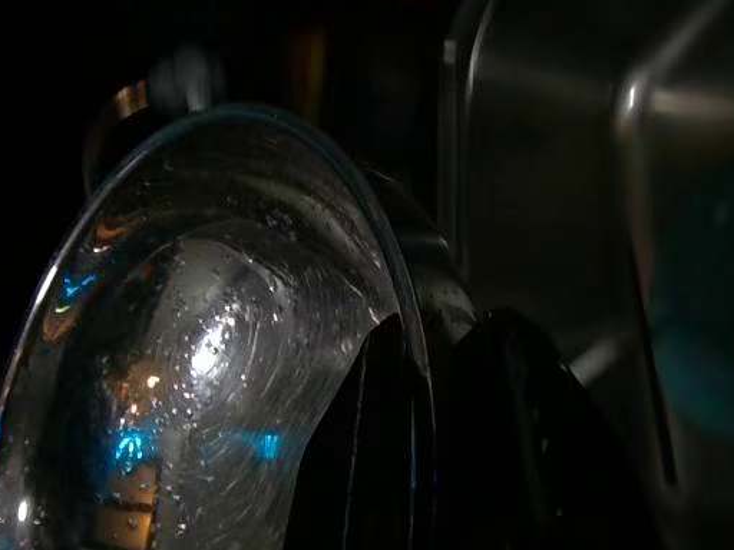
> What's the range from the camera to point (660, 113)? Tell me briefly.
About 50.5 centimetres.
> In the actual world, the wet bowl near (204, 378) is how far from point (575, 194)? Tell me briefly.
Straight line: 43.9 centimetres.
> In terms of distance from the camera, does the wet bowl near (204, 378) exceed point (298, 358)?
Yes.
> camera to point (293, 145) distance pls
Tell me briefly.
Maybe 13.1 centimetres.
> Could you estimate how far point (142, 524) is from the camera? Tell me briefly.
Roughly 17.8 centimetres from the viewpoint.
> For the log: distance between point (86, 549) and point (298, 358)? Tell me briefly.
approx 9.1 centimetres
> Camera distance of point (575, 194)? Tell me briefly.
Depth: 53.0 centimetres.
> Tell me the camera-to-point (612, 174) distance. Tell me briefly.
Estimated at 53.5 centimetres.
